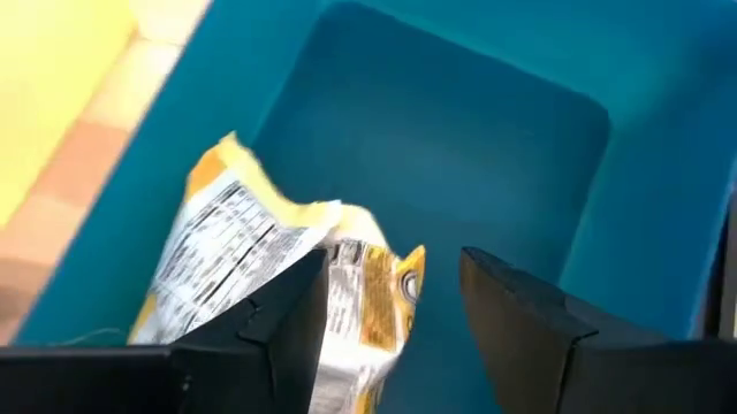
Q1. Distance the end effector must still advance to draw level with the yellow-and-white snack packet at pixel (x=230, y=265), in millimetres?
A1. 24 millimetres forward.

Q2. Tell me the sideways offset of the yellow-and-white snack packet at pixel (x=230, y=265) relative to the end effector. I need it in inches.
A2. I'd say 2.4 inches to the left.

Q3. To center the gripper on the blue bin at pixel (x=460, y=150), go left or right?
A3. Right, as far as I can tell.

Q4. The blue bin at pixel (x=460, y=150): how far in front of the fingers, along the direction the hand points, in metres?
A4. It's 0.093 metres.

